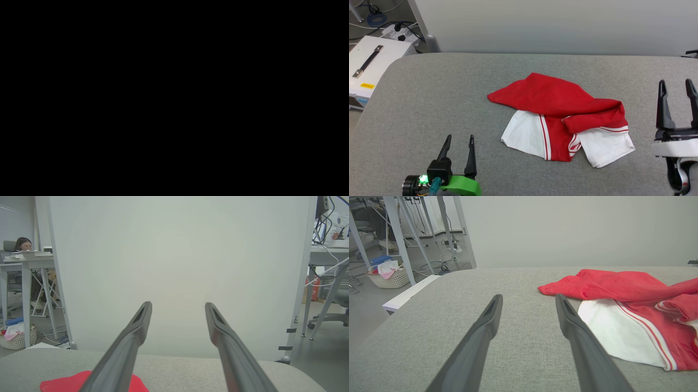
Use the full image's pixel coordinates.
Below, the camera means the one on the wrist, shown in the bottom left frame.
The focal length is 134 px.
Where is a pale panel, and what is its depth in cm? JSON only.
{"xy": [177, 264], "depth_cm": 62.2}
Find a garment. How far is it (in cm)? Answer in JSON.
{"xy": [63, 384], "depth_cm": 32.7}
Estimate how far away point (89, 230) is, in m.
0.647
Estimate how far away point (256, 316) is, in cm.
62.2
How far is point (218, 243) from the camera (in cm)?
58.6
